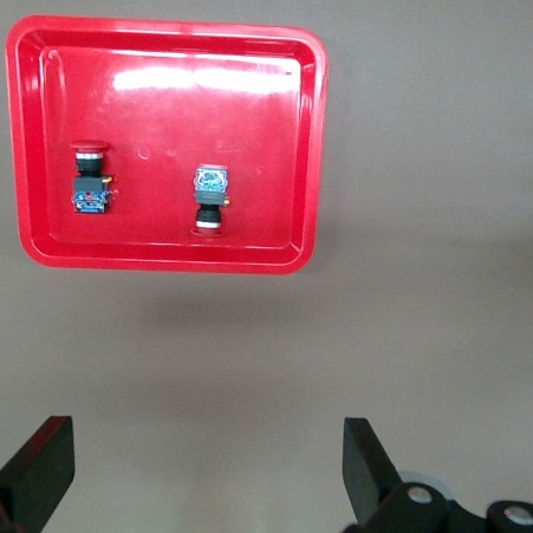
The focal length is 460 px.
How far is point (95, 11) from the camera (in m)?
0.482
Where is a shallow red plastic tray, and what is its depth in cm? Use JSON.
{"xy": [181, 96], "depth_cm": 50.4}
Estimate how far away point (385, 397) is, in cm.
60.2
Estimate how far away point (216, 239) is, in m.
0.543
